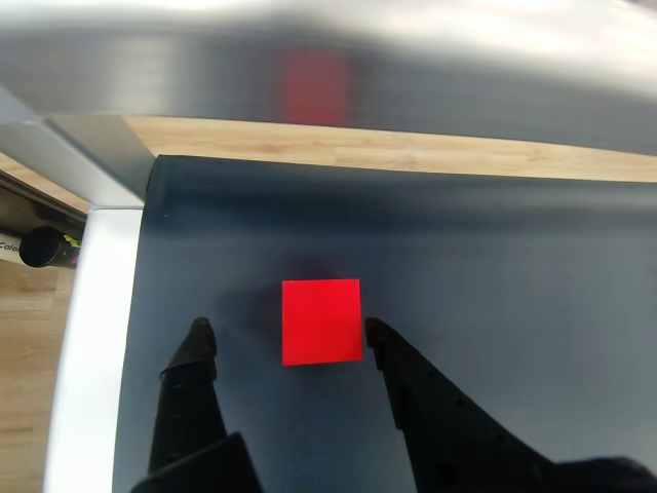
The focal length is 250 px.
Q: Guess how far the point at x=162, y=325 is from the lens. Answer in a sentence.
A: The distance from the camera to the point at x=162, y=325 comes out to 11.3 cm.
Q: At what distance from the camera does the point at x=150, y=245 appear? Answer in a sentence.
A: Measured from the camera, the point at x=150, y=245 is 12.0 cm away.
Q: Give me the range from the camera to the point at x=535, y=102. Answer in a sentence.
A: The estimated depth of the point at x=535, y=102 from the camera is 6.8 cm.
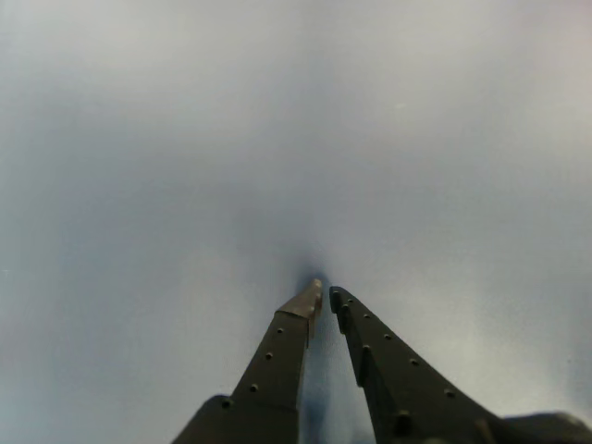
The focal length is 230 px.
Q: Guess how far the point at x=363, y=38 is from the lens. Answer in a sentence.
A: The distance from the camera to the point at x=363, y=38 comes out to 11.3 cm.
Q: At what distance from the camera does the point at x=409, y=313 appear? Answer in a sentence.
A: Measured from the camera, the point at x=409, y=313 is 12.0 cm away.
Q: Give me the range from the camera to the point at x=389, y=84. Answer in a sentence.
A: The estimated depth of the point at x=389, y=84 from the camera is 11.4 cm.
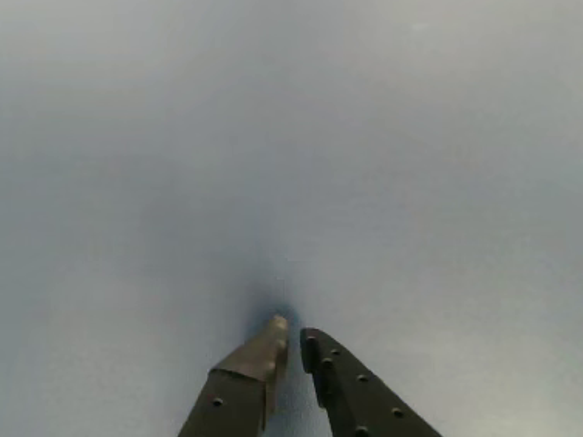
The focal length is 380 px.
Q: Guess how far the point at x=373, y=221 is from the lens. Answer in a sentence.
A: The distance from the camera to the point at x=373, y=221 comes out to 12.2 cm.
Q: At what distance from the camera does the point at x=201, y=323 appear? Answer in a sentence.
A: Measured from the camera, the point at x=201, y=323 is 11.8 cm away.
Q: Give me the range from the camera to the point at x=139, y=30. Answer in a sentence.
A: The estimated depth of the point at x=139, y=30 from the camera is 11.1 cm.
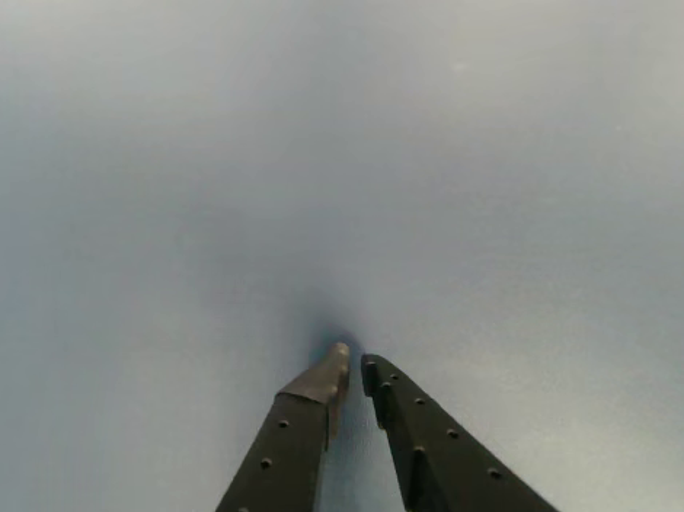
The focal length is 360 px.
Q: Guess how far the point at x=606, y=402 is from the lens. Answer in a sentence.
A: The distance from the camera to the point at x=606, y=402 comes out to 13.2 cm.
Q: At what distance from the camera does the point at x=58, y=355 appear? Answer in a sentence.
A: Measured from the camera, the point at x=58, y=355 is 11.1 cm away.
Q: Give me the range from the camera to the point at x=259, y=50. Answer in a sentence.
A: The estimated depth of the point at x=259, y=50 from the camera is 11.4 cm.
